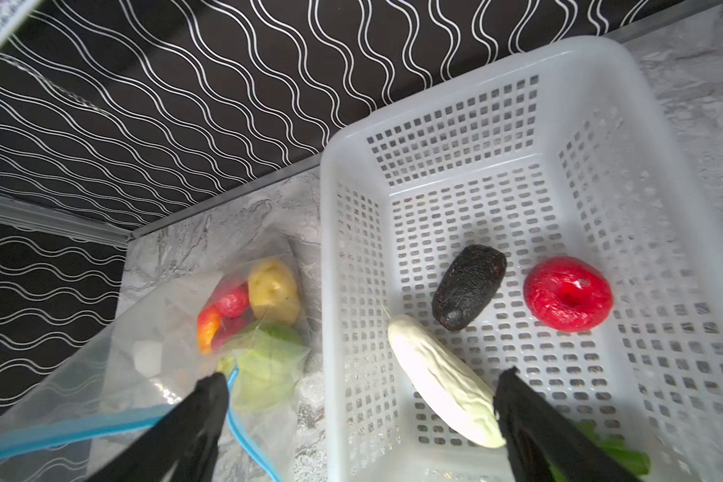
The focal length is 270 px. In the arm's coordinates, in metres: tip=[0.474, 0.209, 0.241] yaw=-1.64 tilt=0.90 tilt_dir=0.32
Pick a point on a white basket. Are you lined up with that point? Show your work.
White basket: at (530, 159)
Going straight down, the gripper lands at: (443, 355)
Error right in the picture ≈ 0.108 m
Error up in the picture ≈ 0.187 m
Picture right, in the arm's axes = (cos(yaw), sin(yaw)) = (cos(-1.64), sin(-1.64)) = (-0.069, -0.998)
Picture up, in the arm's axes = (-sin(yaw), cos(yaw)) = (0.998, -0.069)
Move = error right × picture right + error up × picture up = 0.108 × (-0.069, -0.998) + 0.187 × (0.998, -0.069) = (0.179, -0.121) m
Target = tip + move = (0.474, 0.209) + (0.179, -0.121) = (0.653, 0.088) m
Distance to move = √(0.179² + (-0.121)²) = 0.216 m
Lined up (within 0.02 m)? 0.216 ≥ 0.02, so no
